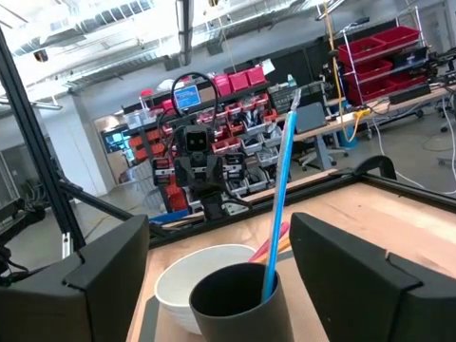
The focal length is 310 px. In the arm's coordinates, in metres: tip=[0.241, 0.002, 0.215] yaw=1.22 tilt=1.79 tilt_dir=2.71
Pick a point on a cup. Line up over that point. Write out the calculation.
Cup: pixel (237, 318)
Where the gripper would land: below the image
Error right in the image ≈ -0.008 m
Error up in the image ≈ 0.097 m
Image right, in the arm's axes = (cos(yaw), sin(yaw)) = (cos(1.22), sin(1.22)) = (0.344, 0.939)
Image up, in the arm's axes = (-sin(yaw), cos(yaw)) = (-0.939, 0.344)
Move = error right × image right + error up × image up = -0.008 × (0.344, 0.939) + 0.097 × (-0.939, 0.344) = (-0.094, 0.026) m
Goal = tip + move = (0.241, 0.002) + (-0.094, 0.026) = (0.147, 0.028) m
Length of the move = √((-0.094)² + 0.026²) = 0.098 m
Already lined up (within 0.02 m)? 0.098 ≥ 0.02, so no
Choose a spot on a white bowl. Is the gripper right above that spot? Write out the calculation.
White bowl: pixel (207, 260)
Where the gripper would land: below the image
Error right in the image ≈ -0.034 m
Error up in the image ≈ 0.351 m
Image right, in the arm's axes = (cos(yaw), sin(yaw)) = (cos(1.22), sin(1.22)) = (0.344, 0.939)
Image up, in the arm's axes = (-sin(yaw), cos(yaw)) = (-0.939, 0.344)
Move = error right × image right + error up × image up = -0.034 × (0.344, 0.939) + 0.351 × (-0.939, 0.344) = (-0.341, 0.089) m
Goal = tip + move = (0.241, 0.002) + (-0.341, 0.089) = (-0.100, 0.091) m
Length of the move = √((-0.341)² + 0.089²) = 0.352 m
Lined up (within 0.02 m)? 0.352 ≥ 0.02, so no
